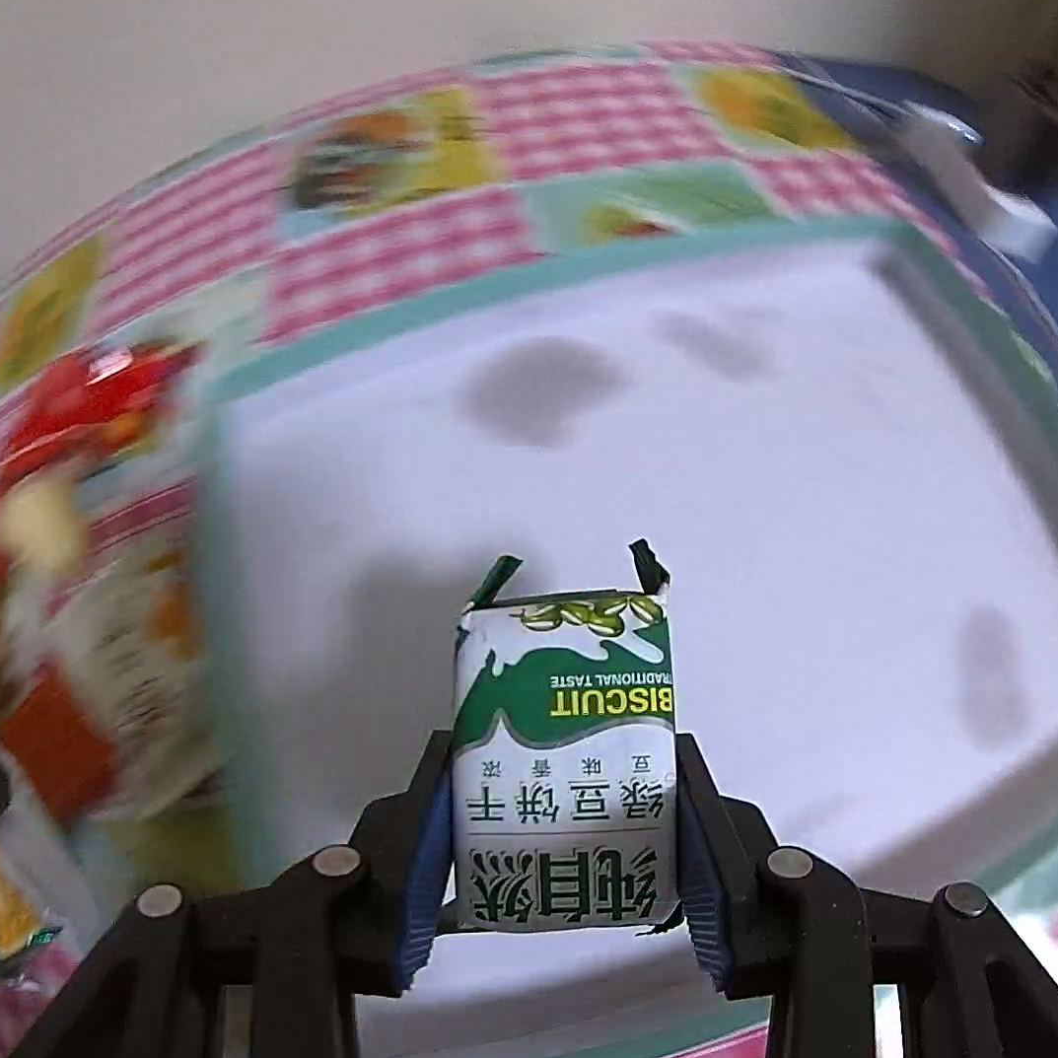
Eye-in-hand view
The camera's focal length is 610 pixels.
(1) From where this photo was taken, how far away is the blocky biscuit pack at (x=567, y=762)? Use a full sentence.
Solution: The camera depth at the blocky biscuit pack at (x=567, y=762) is 98 millimeters.
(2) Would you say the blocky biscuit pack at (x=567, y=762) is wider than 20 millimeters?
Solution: Yes.
